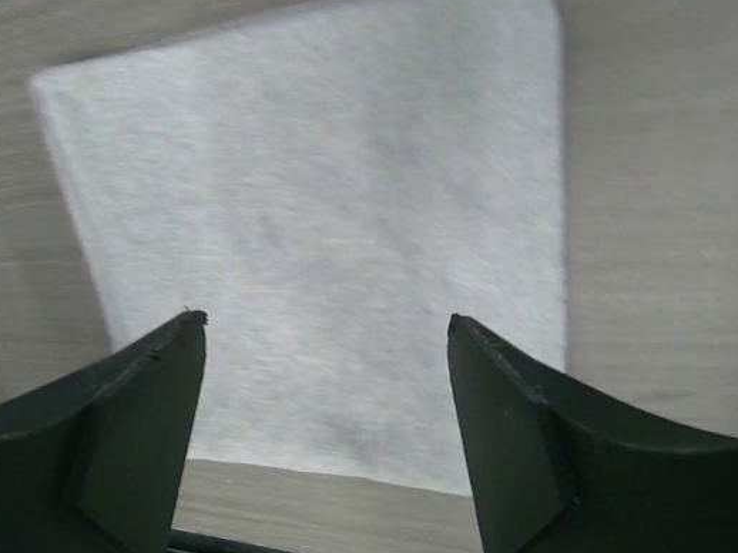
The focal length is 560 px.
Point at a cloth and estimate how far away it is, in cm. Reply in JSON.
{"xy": [329, 174], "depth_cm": 27.8}
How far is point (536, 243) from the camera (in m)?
0.257
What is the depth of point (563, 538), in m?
0.074
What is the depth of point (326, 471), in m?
0.354
